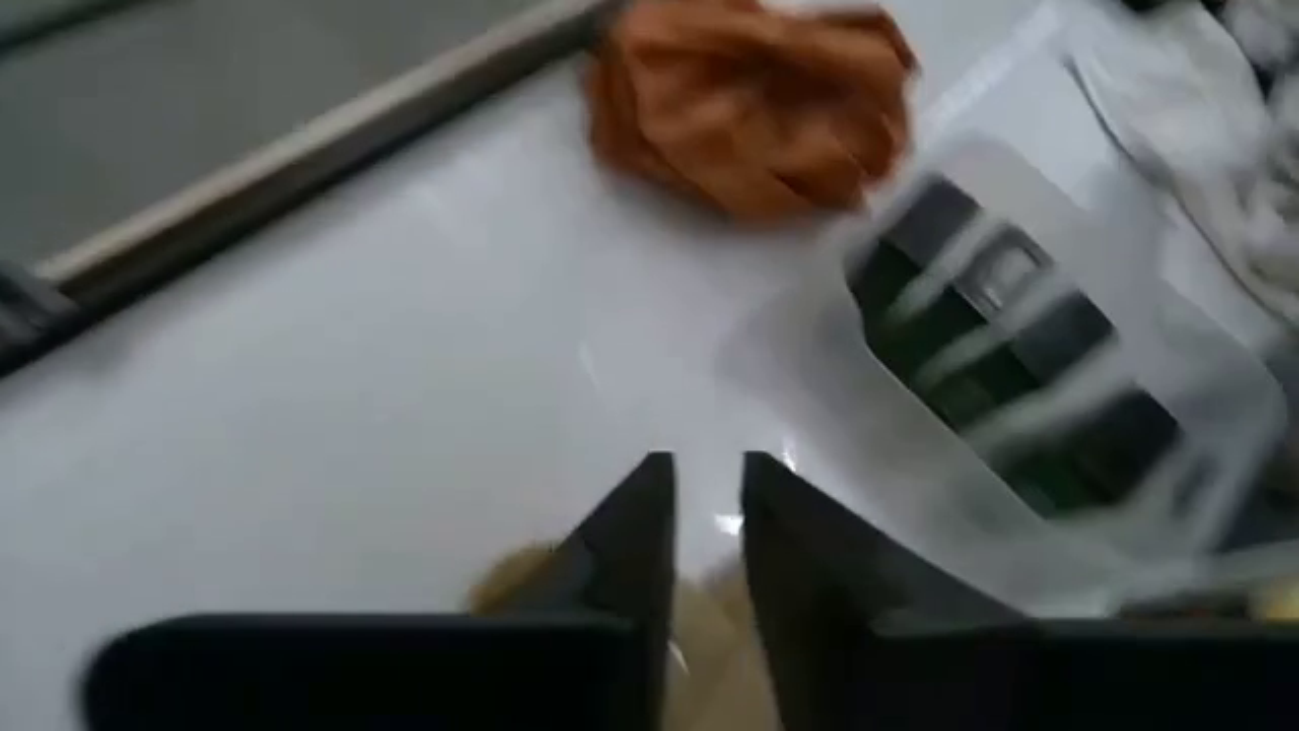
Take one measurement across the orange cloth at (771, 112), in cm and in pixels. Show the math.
Physical span ≈ 19.1 cm
Opposite edges: (590, 100), (908, 121)
Apparent span = √((908 − 590)² + (121 − 100)²) = 319 px
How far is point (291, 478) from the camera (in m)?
0.296
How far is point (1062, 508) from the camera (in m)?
0.285
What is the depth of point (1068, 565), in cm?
31.0
